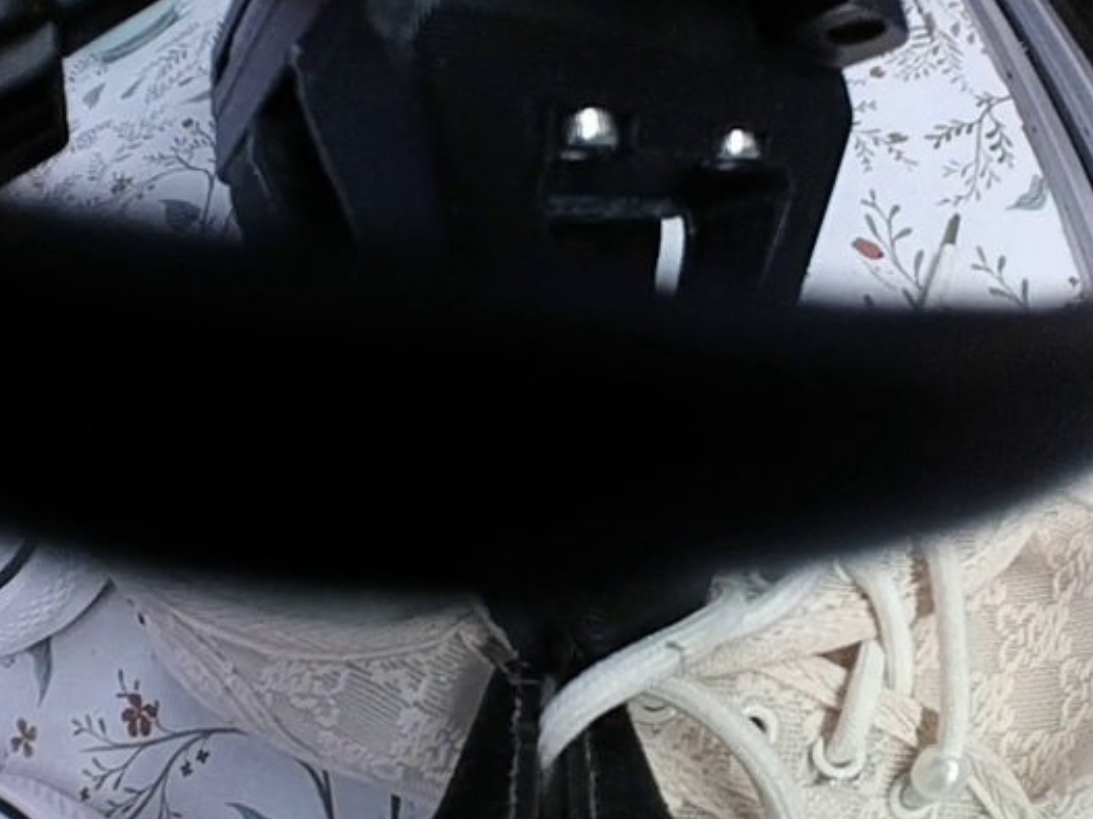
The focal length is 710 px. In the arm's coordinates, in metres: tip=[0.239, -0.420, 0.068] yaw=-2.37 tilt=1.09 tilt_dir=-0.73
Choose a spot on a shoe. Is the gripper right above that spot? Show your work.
Shoe: pixel (1025, 693)
Spot straight below the gripper: (592, 725)
Offset right in the picture ≈ 0.086 m
Offset up in the picture ≈ -0.009 m (as if seen from straight overhead; perspective puts the point's pixel above the landing spot)
Picture right, in the arm's axes = (cos(yaw), sin(yaw)) = (cos(-2.37), sin(-2.37)) = (-0.717, -0.697)
Picture up, in the arm's axes = (-sin(yaw), cos(yaw)) = (0.697, -0.717)
Move = offset right × picture right + offset up × picture up = 0.086 × (-0.717, -0.697) + (-0.009) × (0.697, -0.717) = (-0.068, -0.053) m
Goal = tip + move = (0.239, -0.420) + (-0.068, -0.053) = (0.171, -0.473) m
Distance to move = √((-0.068)² + (-0.053)²) = 0.086 m
Lined up (within 0.02 m)? 0.086 ≥ 0.02, so no
